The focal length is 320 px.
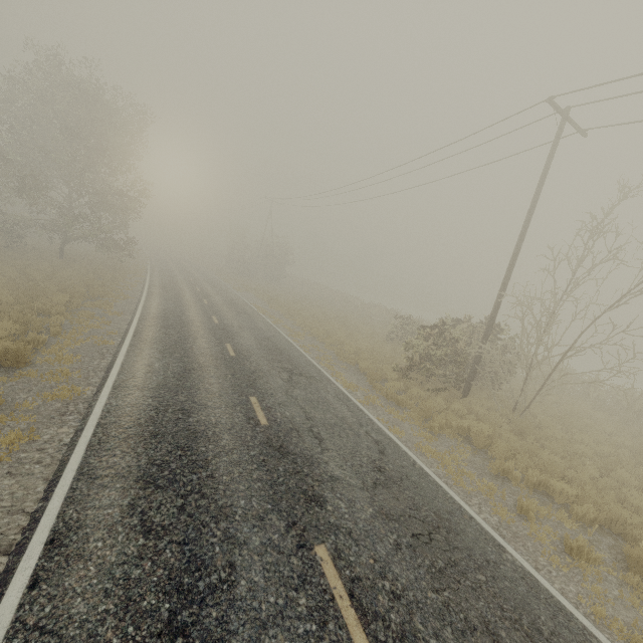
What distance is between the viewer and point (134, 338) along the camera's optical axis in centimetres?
1223

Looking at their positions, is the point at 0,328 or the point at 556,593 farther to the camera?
the point at 0,328

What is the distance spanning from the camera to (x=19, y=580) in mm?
3707

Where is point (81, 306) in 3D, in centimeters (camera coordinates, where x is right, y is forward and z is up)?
(-1138, 1527, 69)

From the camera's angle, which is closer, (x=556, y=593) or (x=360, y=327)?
(x=556, y=593)

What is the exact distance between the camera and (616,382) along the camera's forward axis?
104 ft

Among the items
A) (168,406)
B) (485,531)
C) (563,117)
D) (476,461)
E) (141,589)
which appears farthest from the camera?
(563,117)

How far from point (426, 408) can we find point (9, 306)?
15.7m

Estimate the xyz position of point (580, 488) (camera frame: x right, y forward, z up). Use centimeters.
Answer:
(654, 813, -423)

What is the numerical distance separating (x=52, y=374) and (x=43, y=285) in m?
11.5

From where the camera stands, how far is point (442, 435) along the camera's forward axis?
1027cm

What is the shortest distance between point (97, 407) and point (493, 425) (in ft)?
37.7

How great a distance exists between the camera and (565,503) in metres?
8.07

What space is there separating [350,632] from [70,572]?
343cm

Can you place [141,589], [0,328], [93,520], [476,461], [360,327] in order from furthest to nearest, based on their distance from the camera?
[360,327]
[0,328]
[476,461]
[93,520]
[141,589]

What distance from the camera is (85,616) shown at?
3.47 meters

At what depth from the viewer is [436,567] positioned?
5016 millimetres

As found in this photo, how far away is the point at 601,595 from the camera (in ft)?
18.1

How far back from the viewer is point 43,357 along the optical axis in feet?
31.1

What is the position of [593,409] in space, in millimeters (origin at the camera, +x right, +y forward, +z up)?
(14476, 17125, -4683)

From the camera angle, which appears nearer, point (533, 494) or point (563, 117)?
point (533, 494)

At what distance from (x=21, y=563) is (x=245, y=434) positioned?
397cm

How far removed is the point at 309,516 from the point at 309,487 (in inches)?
28.1
